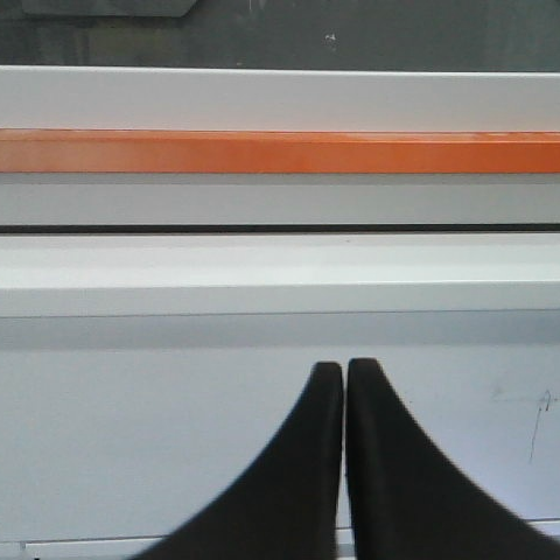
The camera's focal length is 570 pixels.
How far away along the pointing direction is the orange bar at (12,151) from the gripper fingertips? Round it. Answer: 23 cm
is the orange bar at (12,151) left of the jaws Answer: yes
